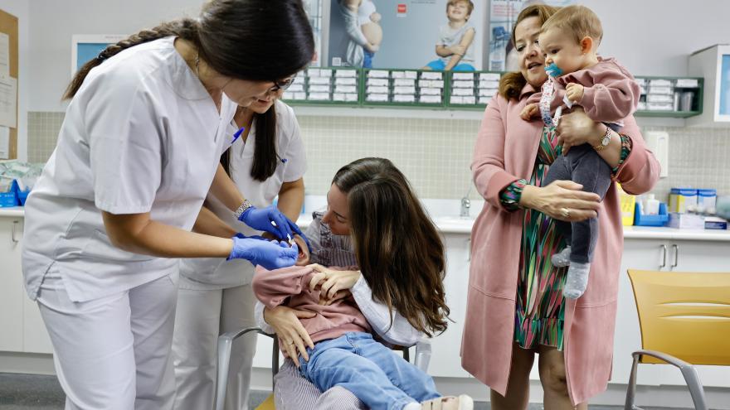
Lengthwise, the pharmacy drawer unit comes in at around 2.16 m.
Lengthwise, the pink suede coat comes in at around 0.94 m.
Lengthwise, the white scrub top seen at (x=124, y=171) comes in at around 0.73 m.
